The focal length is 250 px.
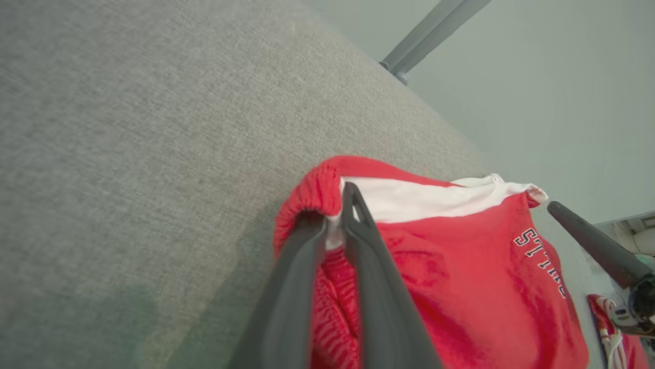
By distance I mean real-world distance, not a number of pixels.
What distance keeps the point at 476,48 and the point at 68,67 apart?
1.898 ft

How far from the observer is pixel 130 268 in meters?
0.08

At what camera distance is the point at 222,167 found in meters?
0.12

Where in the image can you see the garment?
(460, 267)

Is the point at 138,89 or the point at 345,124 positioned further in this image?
the point at 345,124

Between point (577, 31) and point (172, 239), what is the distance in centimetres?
63.7

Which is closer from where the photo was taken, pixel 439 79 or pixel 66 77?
pixel 66 77

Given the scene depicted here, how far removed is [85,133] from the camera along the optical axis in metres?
0.09

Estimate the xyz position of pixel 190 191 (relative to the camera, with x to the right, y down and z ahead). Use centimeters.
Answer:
(-5.7, 0.6, 10.4)

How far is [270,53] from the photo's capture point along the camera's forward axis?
162 mm

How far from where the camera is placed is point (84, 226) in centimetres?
8.1

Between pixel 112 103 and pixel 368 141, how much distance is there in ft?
0.47

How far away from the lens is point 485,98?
55.5cm

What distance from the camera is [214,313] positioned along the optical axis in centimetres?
9.3

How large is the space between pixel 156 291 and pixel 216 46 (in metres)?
0.13

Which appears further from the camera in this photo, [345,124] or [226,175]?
[345,124]

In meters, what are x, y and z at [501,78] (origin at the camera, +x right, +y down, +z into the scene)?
(0.360, -0.207, 0.506)

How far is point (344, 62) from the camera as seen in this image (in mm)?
208
